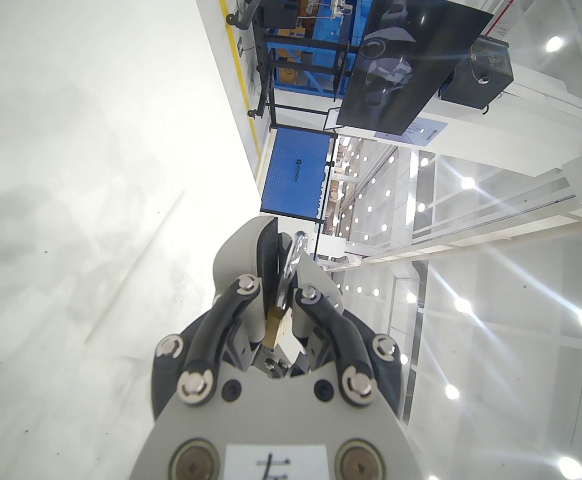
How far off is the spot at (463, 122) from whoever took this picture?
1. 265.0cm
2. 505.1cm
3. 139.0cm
1
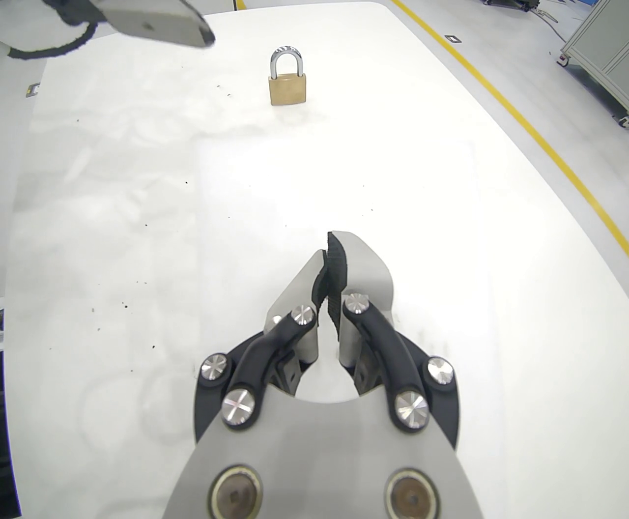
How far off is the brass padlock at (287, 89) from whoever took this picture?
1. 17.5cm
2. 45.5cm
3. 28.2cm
3
